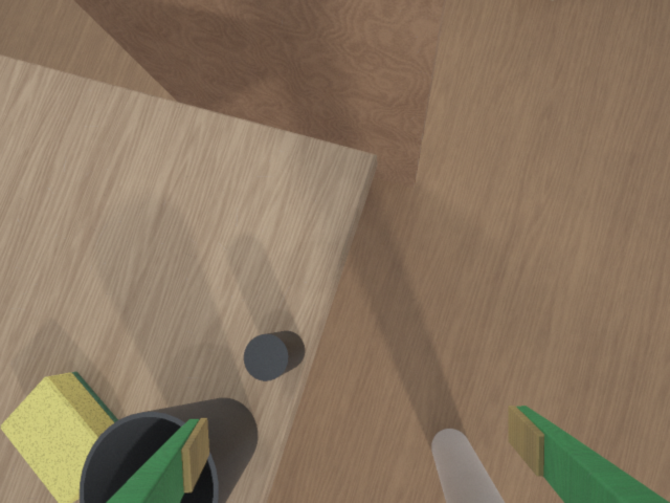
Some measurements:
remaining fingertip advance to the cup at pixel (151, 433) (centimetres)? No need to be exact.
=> 16 cm.
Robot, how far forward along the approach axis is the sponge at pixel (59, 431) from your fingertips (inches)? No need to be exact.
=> 8 in.
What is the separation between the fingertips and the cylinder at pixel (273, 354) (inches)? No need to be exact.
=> 7 in.
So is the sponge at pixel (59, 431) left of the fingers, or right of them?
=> Left.
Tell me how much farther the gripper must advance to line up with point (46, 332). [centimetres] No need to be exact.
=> 26 cm.
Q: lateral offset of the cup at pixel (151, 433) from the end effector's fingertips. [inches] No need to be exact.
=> 5 in to the left.
